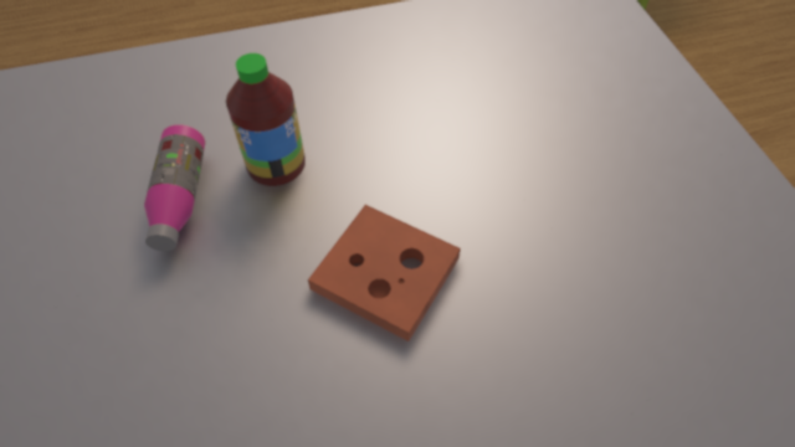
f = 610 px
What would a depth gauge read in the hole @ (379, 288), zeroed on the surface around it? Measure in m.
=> 0.012
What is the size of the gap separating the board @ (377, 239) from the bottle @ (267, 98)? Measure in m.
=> 0.096
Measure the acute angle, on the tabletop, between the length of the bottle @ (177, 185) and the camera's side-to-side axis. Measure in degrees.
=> 88
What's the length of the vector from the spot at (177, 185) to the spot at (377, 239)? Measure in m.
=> 0.216
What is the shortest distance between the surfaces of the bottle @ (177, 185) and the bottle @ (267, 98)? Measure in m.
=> 0.044
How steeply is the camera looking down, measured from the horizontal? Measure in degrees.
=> 55
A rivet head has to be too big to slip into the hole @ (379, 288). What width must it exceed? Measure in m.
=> 0.023
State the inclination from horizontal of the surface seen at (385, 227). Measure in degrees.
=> 0
